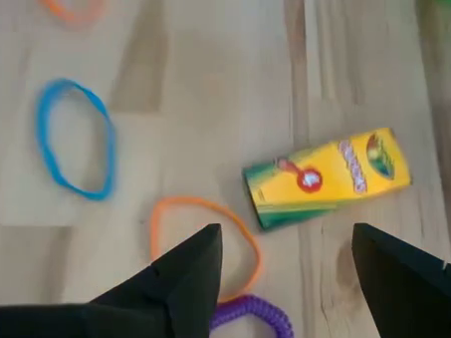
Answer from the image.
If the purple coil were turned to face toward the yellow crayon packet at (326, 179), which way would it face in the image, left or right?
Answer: right
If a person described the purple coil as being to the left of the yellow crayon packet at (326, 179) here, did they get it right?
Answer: yes
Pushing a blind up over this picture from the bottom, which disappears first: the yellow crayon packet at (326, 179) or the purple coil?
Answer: the purple coil
